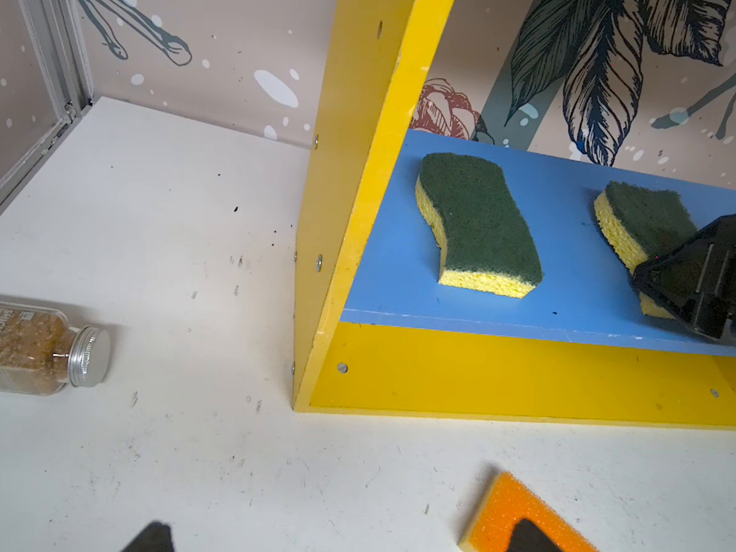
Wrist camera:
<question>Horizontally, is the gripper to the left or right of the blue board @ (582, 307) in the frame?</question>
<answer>Left.</answer>
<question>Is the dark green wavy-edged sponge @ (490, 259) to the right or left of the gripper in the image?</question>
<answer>Right.</answer>
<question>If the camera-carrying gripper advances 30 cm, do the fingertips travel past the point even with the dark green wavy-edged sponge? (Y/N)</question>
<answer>Y.</answer>
